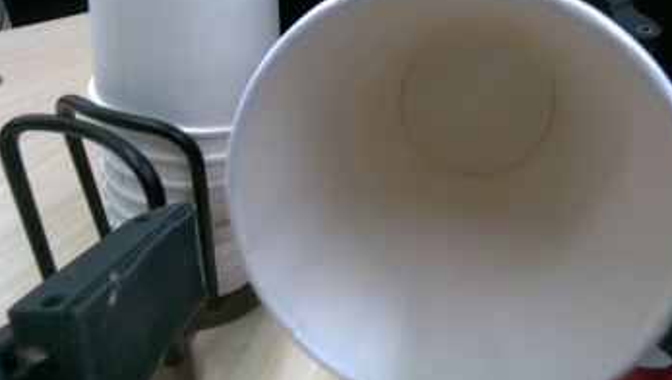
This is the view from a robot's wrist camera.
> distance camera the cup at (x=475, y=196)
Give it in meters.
0.153 m.
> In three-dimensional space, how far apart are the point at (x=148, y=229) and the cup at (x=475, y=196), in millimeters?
112 mm.
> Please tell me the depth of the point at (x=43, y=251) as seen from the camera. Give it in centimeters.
19.8 cm.
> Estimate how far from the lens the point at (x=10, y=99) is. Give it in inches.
15.9 in.
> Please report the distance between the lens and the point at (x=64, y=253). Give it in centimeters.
27.2 cm.
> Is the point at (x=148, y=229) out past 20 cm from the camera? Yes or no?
No.
